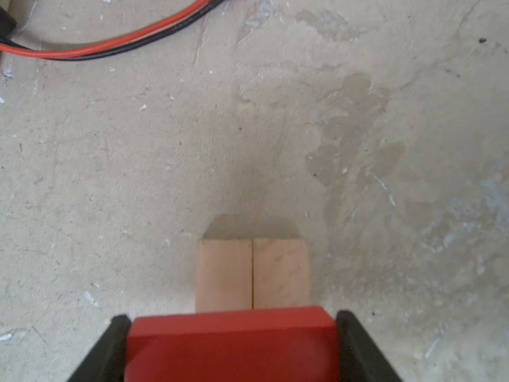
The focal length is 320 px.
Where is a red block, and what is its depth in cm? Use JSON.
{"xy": [225, 373], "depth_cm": 8.6}
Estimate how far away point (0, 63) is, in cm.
17.6
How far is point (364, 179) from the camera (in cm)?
15.7
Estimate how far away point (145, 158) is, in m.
0.164
